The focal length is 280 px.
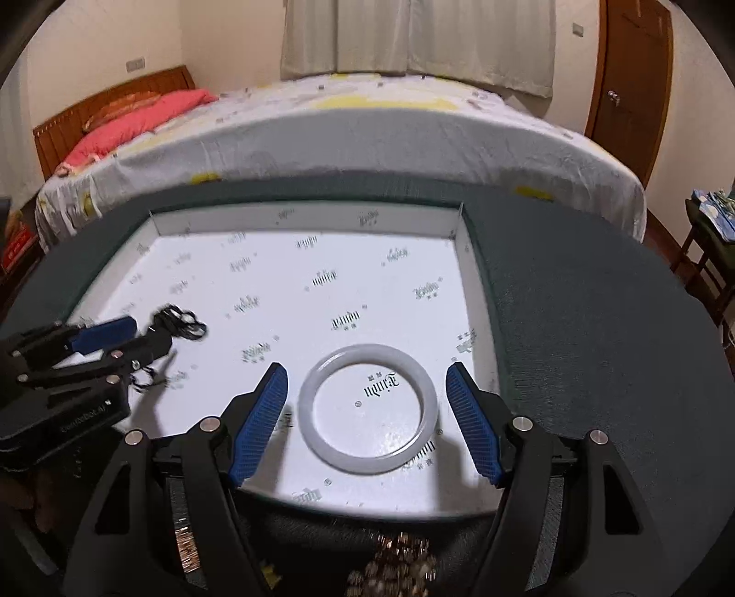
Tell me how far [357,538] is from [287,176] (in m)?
0.453

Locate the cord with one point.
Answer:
(182,322)

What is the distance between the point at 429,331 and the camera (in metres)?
0.167

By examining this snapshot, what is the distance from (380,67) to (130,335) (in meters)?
1.736

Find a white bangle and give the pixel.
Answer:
[368,416]

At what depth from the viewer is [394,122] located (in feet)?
1.157

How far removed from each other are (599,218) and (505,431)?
0.432 meters

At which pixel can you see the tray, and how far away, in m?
(299, 221), 0.235 m

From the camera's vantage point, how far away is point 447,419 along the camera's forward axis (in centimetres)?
12.9

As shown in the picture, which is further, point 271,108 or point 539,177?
point 271,108

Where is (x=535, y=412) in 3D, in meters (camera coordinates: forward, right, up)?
(0.130, 0.095, -0.066)

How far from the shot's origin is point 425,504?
10.0 centimetres

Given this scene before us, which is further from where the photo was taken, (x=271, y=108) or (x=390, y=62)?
(x=390, y=62)

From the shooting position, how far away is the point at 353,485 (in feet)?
0.356

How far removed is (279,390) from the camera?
0.109 meters

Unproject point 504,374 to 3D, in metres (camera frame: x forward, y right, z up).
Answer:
(0.114, 0.062, -0.036)

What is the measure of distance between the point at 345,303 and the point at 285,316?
40 millimetres

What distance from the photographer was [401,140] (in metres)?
0.364

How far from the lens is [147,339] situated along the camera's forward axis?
0.413 ft

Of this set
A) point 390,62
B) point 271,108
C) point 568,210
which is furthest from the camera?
point 390,62
